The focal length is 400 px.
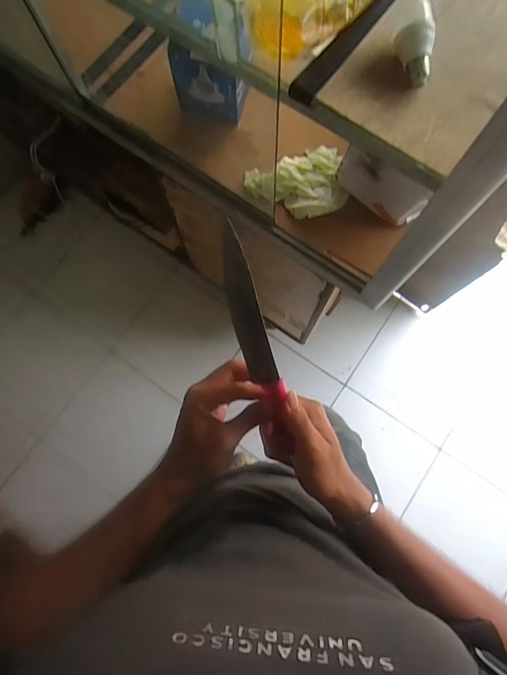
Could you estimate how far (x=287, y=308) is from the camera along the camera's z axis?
1269mm

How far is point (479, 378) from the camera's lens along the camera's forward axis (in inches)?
61.67

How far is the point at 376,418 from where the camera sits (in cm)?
144.1

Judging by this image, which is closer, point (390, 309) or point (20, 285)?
point (390, 309)

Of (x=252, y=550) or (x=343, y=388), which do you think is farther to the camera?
(x=343, y=388)

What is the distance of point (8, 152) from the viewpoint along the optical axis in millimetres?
1529

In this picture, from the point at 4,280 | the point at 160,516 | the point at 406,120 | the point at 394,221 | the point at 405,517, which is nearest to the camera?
the point at 160,516

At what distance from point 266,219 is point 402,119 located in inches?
13.37

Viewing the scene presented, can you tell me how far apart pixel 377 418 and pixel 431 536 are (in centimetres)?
41.1

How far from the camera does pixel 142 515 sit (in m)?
0.361

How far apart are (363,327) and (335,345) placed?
128 mm

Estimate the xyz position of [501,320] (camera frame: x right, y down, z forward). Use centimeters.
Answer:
(91.2, -6.3, 146.5)

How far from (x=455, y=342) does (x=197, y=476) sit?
1427 millimetres

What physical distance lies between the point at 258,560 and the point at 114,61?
985 millimetres

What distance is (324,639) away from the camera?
0.215m

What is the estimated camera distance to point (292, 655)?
20.5 centimetres

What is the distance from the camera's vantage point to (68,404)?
62.23 inches

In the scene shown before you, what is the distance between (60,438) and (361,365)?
3.954 ft

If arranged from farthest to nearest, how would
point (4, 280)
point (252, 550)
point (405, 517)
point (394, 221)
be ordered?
point (4, 280) > point (405, 517) > point (394, 221) > point (252, 550)

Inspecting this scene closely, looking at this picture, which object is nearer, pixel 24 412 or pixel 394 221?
pixel 394 221

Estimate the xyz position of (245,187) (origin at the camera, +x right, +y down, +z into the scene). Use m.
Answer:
(-0.015, -0.291, 0.769)

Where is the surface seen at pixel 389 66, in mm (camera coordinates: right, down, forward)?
(159, -318, 466)

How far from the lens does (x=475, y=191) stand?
372 mm
